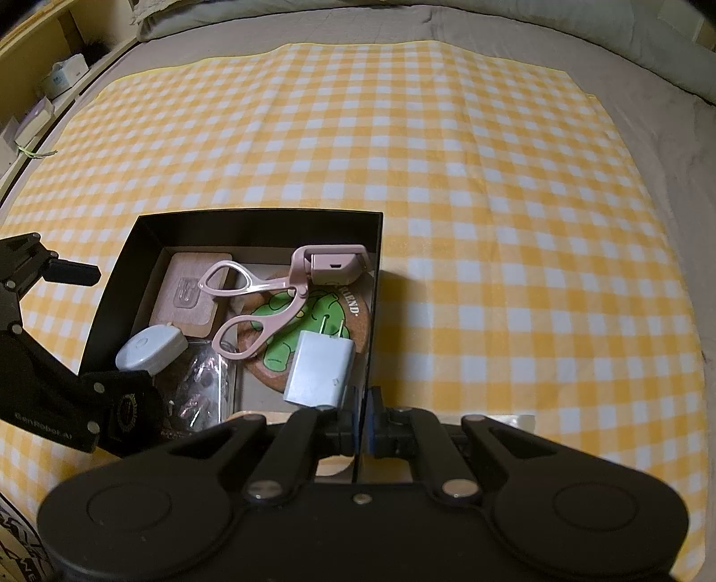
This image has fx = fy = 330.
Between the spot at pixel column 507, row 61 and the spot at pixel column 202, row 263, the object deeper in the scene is the spot at pixel column 507, row 61.
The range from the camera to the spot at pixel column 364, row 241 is 8.8 inches.
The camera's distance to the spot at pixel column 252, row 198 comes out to 11.8 inches.
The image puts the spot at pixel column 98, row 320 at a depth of 7.2 inches.
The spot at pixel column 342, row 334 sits 9.1 inches from the camera.
